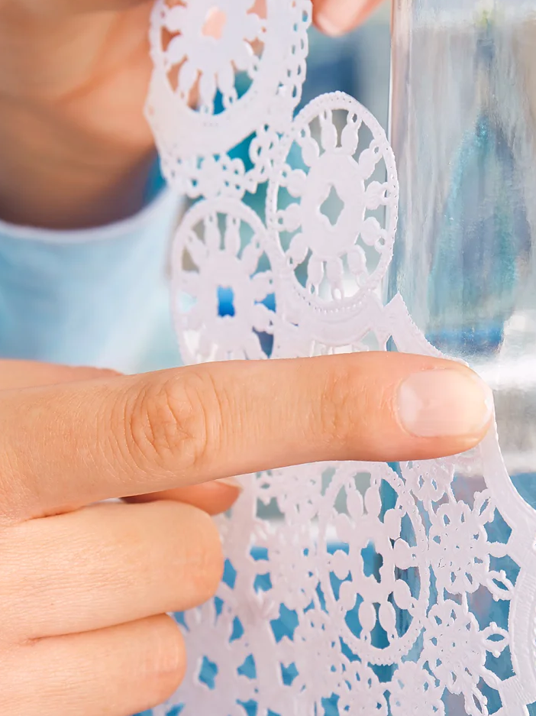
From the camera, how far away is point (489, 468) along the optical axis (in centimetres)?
29

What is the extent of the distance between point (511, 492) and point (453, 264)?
0.05 meters

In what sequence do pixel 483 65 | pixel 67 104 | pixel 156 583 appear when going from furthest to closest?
pixel 67 104
pixel 156 583
pixel 483 65

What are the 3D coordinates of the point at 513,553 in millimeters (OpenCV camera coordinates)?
(50, 39, 278)

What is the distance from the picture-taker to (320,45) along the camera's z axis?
378mm

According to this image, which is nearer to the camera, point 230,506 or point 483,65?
point 483,65

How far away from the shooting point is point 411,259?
1.02ft

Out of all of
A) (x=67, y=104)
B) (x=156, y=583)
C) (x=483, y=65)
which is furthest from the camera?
(x=67, y=104)

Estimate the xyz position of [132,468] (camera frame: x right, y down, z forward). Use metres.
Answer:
(-0.03, 0.02, 0.30)

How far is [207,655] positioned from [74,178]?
275 millimetres

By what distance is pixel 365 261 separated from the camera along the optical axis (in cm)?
31

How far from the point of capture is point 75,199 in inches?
24.5

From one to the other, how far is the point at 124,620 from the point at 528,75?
167 mm

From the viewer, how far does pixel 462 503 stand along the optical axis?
0.29 meters

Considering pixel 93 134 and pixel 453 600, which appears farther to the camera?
pixel 93 134

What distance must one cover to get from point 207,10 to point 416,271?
0.11 m

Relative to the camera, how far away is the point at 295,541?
0.35 m

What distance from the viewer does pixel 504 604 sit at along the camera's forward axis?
0.29m

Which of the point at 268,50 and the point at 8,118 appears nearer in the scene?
the point at 268,50

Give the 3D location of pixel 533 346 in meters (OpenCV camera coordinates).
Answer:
(0.06, 0.00, 0.28)

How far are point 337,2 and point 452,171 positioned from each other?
0.42 feet

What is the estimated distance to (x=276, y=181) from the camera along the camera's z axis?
34 cm

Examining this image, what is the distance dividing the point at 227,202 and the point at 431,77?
0.08 m
